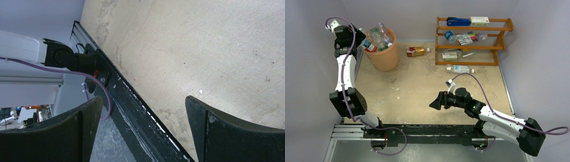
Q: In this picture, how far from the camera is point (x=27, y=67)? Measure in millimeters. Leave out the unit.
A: 632
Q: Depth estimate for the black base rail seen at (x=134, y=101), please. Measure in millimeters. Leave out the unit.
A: 341
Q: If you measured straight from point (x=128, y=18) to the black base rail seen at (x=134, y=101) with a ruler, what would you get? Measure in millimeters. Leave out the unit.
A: 207
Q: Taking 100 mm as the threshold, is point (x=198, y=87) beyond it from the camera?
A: yep
